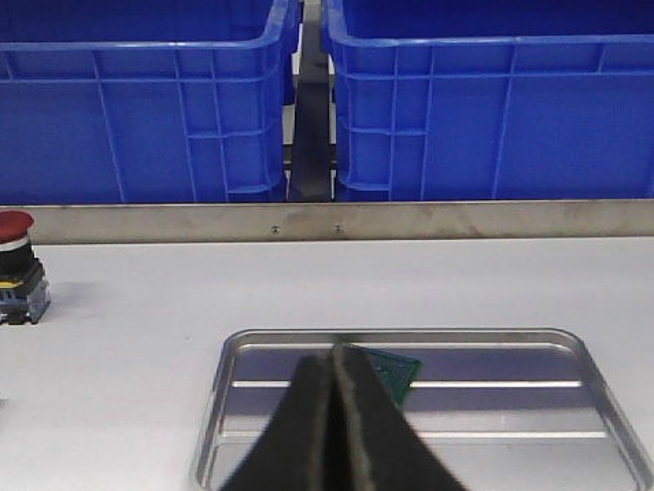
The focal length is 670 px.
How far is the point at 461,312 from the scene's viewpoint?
19.62 inches

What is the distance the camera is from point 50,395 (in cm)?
42.1

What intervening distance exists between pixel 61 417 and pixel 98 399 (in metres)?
0.023

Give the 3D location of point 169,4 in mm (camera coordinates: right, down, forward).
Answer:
(-188, -287, 798)

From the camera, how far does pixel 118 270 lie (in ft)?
1.846

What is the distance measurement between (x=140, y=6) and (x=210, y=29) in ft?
0.280

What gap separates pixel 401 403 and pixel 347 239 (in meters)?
0.232

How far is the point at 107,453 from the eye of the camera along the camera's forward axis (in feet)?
1.233

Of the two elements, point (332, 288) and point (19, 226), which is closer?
point (19, 226)

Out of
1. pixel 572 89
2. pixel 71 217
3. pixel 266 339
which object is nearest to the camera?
pixel 266 339

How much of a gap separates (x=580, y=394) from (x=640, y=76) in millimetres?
271

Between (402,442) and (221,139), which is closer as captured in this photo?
(402,442)

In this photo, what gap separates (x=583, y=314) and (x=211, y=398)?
0.272 meters

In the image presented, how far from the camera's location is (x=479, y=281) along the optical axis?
536 millimetres

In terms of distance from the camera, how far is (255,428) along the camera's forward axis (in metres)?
0.387

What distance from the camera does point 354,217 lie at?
601 mm

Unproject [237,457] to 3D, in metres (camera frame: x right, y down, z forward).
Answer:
(-0.048, 0.113, 0.368)

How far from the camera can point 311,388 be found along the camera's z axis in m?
0.099

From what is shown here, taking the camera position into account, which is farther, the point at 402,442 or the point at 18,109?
the point at 18,109

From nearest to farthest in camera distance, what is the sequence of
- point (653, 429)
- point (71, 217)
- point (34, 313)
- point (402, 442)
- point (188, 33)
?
point (402, 442)
point (653, 429)
point (34, 313)
point (71, 217)
point (188, 33)

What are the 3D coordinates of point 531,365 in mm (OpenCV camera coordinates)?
(130, 76, 436)

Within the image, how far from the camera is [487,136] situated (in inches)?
22.39

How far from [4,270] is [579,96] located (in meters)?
0.456
